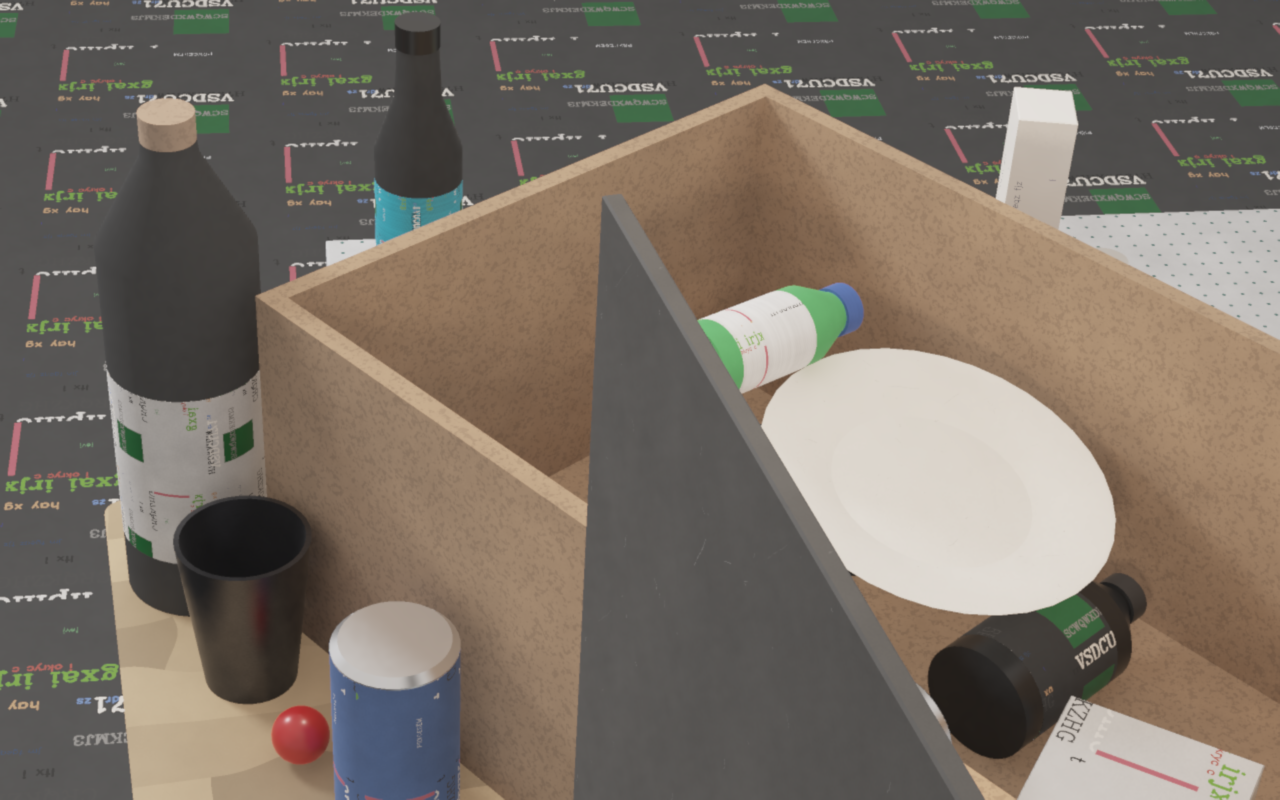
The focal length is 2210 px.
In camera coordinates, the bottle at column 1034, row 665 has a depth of 1208 mm.
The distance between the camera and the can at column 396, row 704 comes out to 1097 mm.
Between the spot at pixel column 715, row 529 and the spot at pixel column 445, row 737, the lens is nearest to the spot at pixel column 715, row 529.
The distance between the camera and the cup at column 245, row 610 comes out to 1196 mm.
